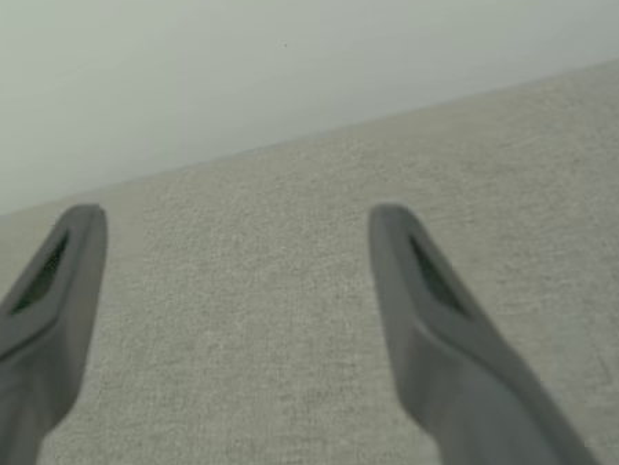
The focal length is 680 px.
Prompt: Depth reading at pixel (444,182)? (Unit: mm) Tell me briefly.
Response: Somewhere near 361 mm.

Prompt: How far off is pixel (206,449) from whoever took this picture? (Unit: mm) Tell me briefly.
Response: Close to 267 mm.

Prompt: Between pixel (321,224) and pixel (339,191), how far is it? (Unit: mm) Tell me briefly.
Response: Roughly 31 mm in a straight line.

Prompt: What's the camera's distance to pixel (321,224)? (Unit: mm) Tell me briefly.
Response: 362 mm.

Prompt: Pixel (447,369) — depth? (Unit: mm) Tell me briefly.
Response: 81 mm, roughly.

Prompt: How far does the camera sit from pixel (222,53)? (Unit: mm) Tell me briefly.
Response: About 589 mm from the camera.

Prompt: What's the distance from my viewpoint to pixel (339,191)? (Unit: mm) Tell me briefly.
Response: Estimated at 384 mm.

Prompt: Taking depth into account, what's the distance between pixel (444,182) and pixel (473,439)? (Unit: mm) Tell me briefly.
Response: 295 mm

